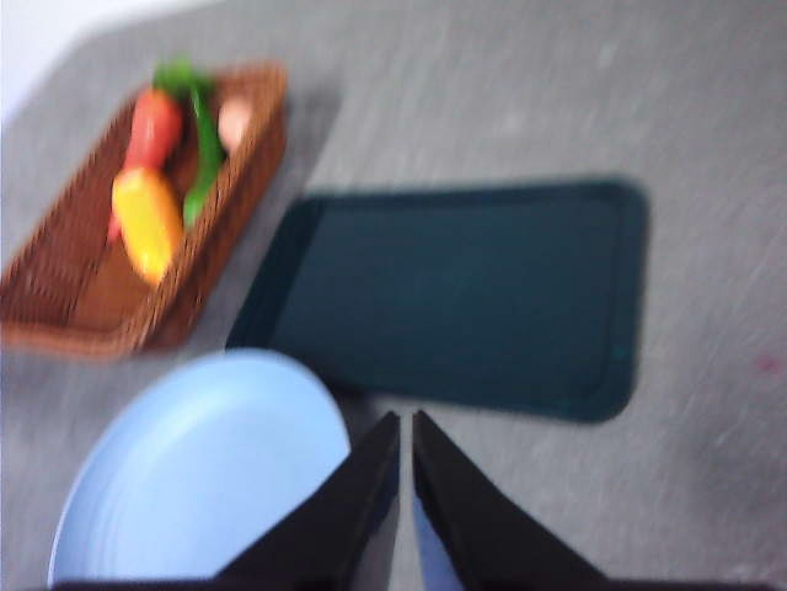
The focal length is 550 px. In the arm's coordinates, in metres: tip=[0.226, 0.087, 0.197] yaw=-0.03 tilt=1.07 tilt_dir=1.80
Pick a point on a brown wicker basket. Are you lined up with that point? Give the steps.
Brown wicker basket: at (74, 289)
Where the gripper would land, going straight down: (561, 574)
Gap right in the image ≈ -0.356 m
Gap up in the image ≈ 0.228 m
Image right, in the arm's axes = (cos(yaw), sin(yaw)) = (cos(-0.03), sin(-0.03)) = (1.000, -0.030)
Image up, in the arm's axes = (-sin(yaw), cos(yaw)) = (0.030, 1.000)
Move = gap right × image right + gap up × image up = -0.356 × (1.000, -0.030) + 0.228 × (0.030, 1.000) = (-0.349, 0.239) m
Goal = tip + move = (0.226, 0.087) + (-0.349, 0.239) = (-0.123, 0.326) m
Length of the move = √((-0.349)² + 0.239²) = 0.423 m
Lined up (within 0.02 m)? 0.423 ≥ 0.02, so no
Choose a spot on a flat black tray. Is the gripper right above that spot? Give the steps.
Flat black tray: at (461, 297)
Where the gripper would land, going straight down: (561, 574)
Gap right in the image ≈ -0.034 m
Gap up in the image ≈ 0.155 m
Image right, in the arm's axes = (cos(yaw), sin(yaw)) = (cos(-0.03), sin(-0.03)) = (1.000, -0.030)
Image up, in the arm's axes = (-sin(yaw), cos(yaw)) = (0.030, 1.000)
Move = gap right × image right + gap up × image up = -0.034 × (1.000, -0.030) + 0.155 × (0.030, 1.000) = (-0.029, 0.156) m
Goal = tip + move = (0.226, 0.087) + (-0.029, 0.156) = (0.197, 0.243) m
Length of the move = √((-0.029)² + 0.156²) = 0.159 m
Lined up (within 0.02 m)? 0.159 ≥ 0.02, so no
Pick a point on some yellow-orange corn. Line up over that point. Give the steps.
Yellow-orange corn: at (145, 222)
Where the gripper would land, going straight down: (561, 574)
Gap right in the image ≈ -0.269 m
Gap up in the image ≈ 0.255 m
Image right, in the arm's axes = (cos(yaw), sin(yaw)) = (cos(-0.03), sin(-0.03)) = (1.000, -0.030)
Image up, in the arm's axes = (-sin(yaw), cos(yaw)) = (0.030, 1.000)
Move = gap right × image right + gap up × image up = -0.269 × (1.000, -0.030) + 0.255 × (0.030, 1.000) = (-0.261, 0.263) m
Goal = tip + move = (0.226, 0.087) + (-0.261, 0.263) = (-0.035, 0.350) m
Length of the move = √((-0.261)² + 0.263²) = 0.371 m
Lined up already (within 0.02 m)? 0.371 ≥ 0.02, so no
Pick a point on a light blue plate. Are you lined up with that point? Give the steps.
Light blue plate: at (198, 462)
Where the gripper would land, going straight down: (561, 574)
Gap right in the image ≈ -0.216 m
Gap up in the image ≈ 0.077 m
Image right, in the arm's axes = (cos(yaw), sin(yaw)) = (cos(-0.03), sin(-0.03)) = (1.000, -0.030)
Image up, in the arm's axes = (-sin(yaw), cos(yaw)) = (0.030, 1.000)
Move = gap right × image right + gap up × image up = -0.216 × (1.000, -0.030) + 0.077 × (0.030, 1.000) = (-0.214, 0.083) m
Goal = tip + move = (0.226, 0.087) + (-0.214, 0.083) = (0.012, 0.170) m
Length of the move = √((-0.214)² + 0.083²) = 0.230 m
Lined up (within 0.02 m)? 0.230 ≥ 0.02, so no
